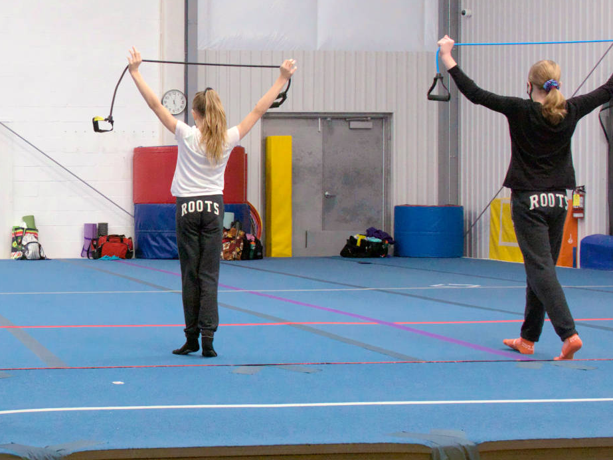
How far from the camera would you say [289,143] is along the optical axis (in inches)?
570

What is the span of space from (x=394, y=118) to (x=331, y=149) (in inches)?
45.4

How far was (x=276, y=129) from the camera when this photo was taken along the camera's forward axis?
14960mm

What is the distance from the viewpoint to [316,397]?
3.66 metres

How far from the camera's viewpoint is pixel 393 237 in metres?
15.1

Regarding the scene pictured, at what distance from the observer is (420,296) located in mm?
8252

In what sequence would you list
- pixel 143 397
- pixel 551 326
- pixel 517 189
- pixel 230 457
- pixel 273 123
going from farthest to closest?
pixel 273 123 → pixel 551 326 → pixel 517 189 → pixel 143 397 → pixel 230 457

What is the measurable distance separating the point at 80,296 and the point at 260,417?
16.2 feet

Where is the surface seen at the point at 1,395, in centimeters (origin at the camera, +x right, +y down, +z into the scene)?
(-118, 64, 355)

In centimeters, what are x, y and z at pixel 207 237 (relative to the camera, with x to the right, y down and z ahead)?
(-51, 4, 476)

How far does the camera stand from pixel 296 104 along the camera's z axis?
14.8 metres

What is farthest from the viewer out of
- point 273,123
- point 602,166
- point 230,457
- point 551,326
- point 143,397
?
point 273,123

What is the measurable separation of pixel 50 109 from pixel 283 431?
11538 mm

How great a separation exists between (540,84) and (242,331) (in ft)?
7.55

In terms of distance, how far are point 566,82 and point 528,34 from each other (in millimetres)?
1146

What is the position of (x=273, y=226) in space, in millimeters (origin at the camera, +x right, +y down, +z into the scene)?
(-515, -57, 14600)

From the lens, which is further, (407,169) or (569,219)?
(407,169)

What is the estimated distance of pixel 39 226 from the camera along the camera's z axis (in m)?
13.6

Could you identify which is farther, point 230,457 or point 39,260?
point 39,260

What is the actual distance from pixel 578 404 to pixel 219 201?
2.06 m

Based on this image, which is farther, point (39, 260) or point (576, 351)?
point (39, 260)

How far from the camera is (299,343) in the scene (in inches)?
207

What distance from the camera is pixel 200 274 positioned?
15.6 ft
